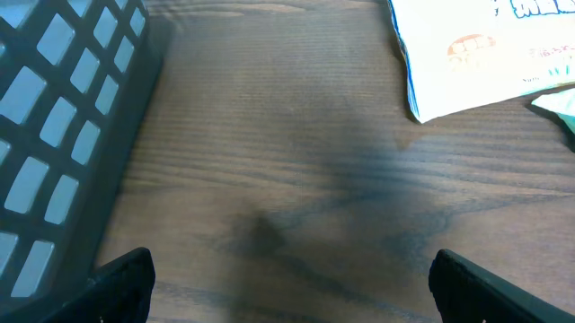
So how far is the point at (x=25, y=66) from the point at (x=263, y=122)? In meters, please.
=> About 0.14 meters.
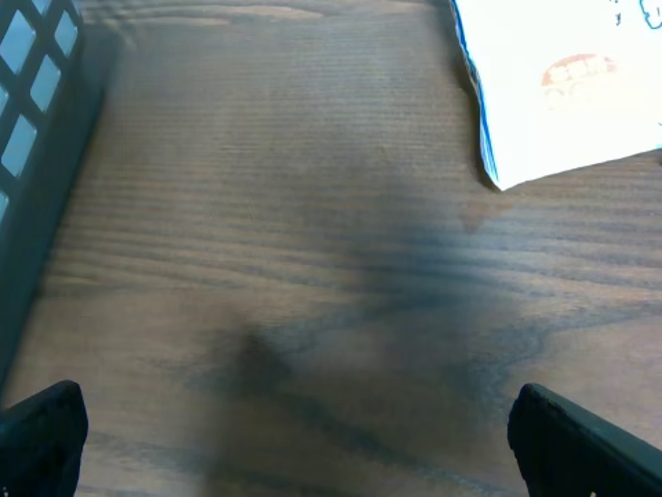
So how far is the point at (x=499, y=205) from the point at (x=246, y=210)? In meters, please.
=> About 0.12 meters.
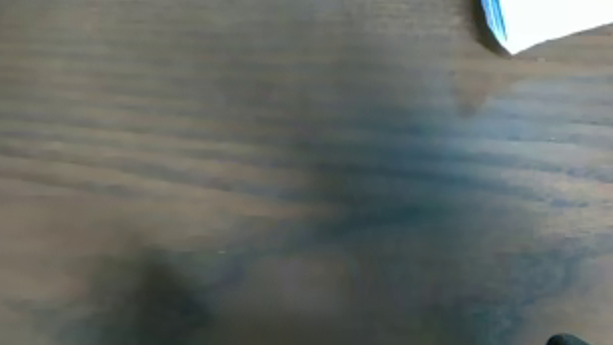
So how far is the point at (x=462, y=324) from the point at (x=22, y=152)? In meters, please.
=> About 0.14 meters.
